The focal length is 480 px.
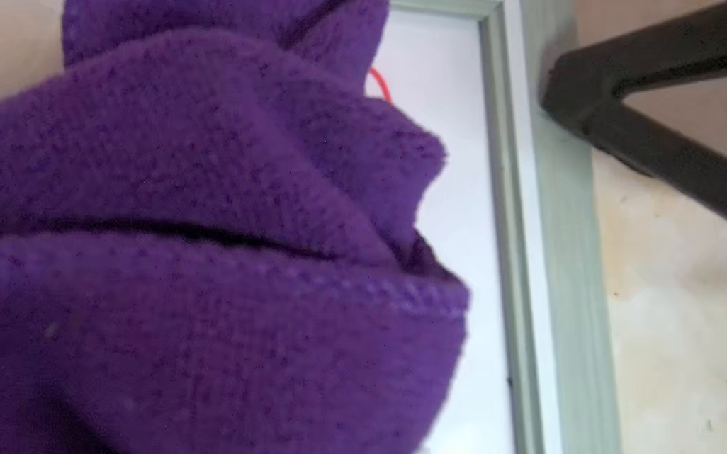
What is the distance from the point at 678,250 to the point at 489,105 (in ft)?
0.26

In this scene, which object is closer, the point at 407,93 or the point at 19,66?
the point at 19,66

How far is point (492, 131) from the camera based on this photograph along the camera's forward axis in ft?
0.52

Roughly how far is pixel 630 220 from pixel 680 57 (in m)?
0.06

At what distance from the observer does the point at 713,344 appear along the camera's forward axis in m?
0.19

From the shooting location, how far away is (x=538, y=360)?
152 mm

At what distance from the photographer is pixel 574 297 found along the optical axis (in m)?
0.16

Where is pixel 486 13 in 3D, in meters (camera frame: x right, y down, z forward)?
(0.036, -0.063, 0.164)

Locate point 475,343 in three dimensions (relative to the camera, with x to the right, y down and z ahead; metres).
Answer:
(0.029, 0.031, 0.146)

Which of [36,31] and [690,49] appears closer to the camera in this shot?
[36,31]

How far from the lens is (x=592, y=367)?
0.527ft

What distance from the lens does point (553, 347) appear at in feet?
0.51

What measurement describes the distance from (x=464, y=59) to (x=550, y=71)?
0.096 feet

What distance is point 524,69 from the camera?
166 millimetres

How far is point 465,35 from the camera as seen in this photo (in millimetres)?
161

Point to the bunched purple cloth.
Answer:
(152, 290)

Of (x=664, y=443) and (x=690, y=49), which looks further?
(x=664, y=443)

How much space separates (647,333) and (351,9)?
0.14 meters
